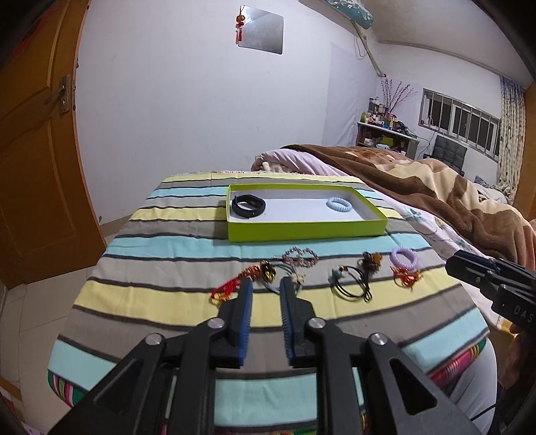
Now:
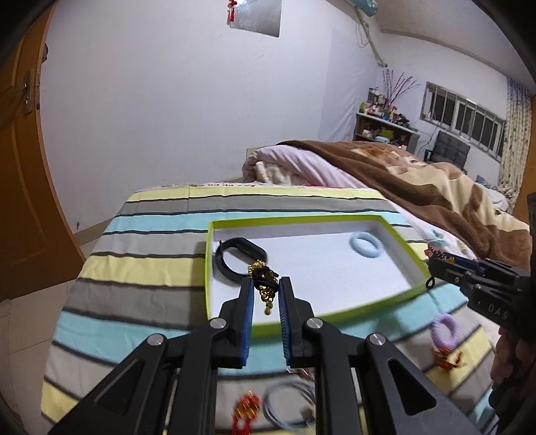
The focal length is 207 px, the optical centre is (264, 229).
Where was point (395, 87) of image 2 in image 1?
[394, 96]
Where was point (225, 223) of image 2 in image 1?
[238, 187]
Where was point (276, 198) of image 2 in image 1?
[275, 179]
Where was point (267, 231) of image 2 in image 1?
[267, 193]
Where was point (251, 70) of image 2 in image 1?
[258, 85]
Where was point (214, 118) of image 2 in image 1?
[227, 128]
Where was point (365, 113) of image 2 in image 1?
[366, 122]
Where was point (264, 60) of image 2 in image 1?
[269, 75]
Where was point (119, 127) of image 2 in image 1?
[143, 133]
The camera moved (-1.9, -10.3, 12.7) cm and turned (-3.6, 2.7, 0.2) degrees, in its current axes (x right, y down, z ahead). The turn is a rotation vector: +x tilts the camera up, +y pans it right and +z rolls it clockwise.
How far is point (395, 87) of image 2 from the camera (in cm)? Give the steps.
Same point in image 1: (394, 96)
Lens distortion: too large to triangulate
Estimated depth: about 169.3 cm
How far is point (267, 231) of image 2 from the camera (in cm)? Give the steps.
Same point in image 1: (267, 193)
Lens distortion: small
With the camera's turn undone = (267, 193) rotated by (3.6, -2.7, -0.2) degrees = (257, 179)
Disparity in y = 179 - 231 = -52 px
Pixels from centre = 179 - 229 = -50 px
Depth = (focal length * move down - pixels from centre * move ahead) / disparity = (207 * (-10.3) - (-50) * 12.7) / (-52) = (-2132.1 - (-635)) / (-52) = -1497.1 / (-52) = 28.8 cm
